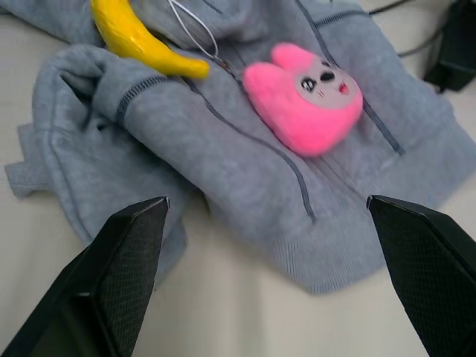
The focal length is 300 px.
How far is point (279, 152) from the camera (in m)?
0.202
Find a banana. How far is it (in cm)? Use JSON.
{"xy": [137, 37], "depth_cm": 21.4}
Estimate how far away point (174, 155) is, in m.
0.166
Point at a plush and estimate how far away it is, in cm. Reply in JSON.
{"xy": [309, 103], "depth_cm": 21.9}
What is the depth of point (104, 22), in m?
0.215
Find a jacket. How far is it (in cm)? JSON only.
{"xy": [253, 170], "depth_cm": 18.0}
